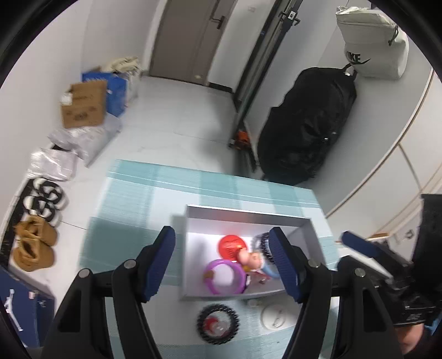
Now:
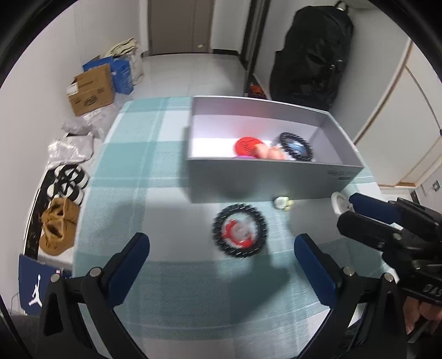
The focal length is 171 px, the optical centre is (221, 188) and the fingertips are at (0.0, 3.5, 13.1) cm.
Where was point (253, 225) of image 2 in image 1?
[229, 322]
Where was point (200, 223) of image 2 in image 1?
[186, 316]
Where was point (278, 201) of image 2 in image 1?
[250, 302]
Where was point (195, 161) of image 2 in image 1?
[189, 296]
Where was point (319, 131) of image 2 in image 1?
[297, 230]
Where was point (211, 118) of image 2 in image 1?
[202, 221]
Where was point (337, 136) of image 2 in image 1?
[312, 238]
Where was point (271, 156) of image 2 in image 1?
[250, 263]
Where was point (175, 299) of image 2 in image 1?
out of view
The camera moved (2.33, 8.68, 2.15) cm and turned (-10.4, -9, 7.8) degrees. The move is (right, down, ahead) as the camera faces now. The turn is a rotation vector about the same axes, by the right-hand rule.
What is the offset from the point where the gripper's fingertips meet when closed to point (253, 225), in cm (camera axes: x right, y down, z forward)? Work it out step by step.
In image 1: (229, 322)
Lens distortion: too large to triangulate
Depth ≈ 15.9 cm
Right of the camera = (x - centre x) × depth / focal length = (253 - 221) × 15.9 / 171 = 3.0 cm
Down from the camera = (y - centre y) × depth / focal length = (225 - 188) × 15.9 / 171 = 3.4 cm
From the fingertips = (right, down, depth) - fingertips = (3.0, 3.4, 15.9) - (0.0, 3.5, 13.1) = (3.0, -0.1, 2.8) cm
Is that point where the fingertips would close? no
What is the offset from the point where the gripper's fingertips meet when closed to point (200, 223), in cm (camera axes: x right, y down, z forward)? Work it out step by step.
In image 1: (186, 316)
Lens distortion: too large to triangulate
Depth ≈ 15.5 cm
Right of the camera = (x - centre x) × depth / focal length = (200 - 221) × 15.5 / 171 = -1.9 cm
Down from the camera = (y - centre y) × depth / focal length = (223 - 188) × 15.5 / 171 = 3.2 cm
From the fingertips = (right, down, depth) - fingertips = (-1.9, 3.2, 15.5) - (0.0, 3.5, 13.1) = (-1.9, -0.3, 2.4) cm
Is that point where the fingertips would close? no
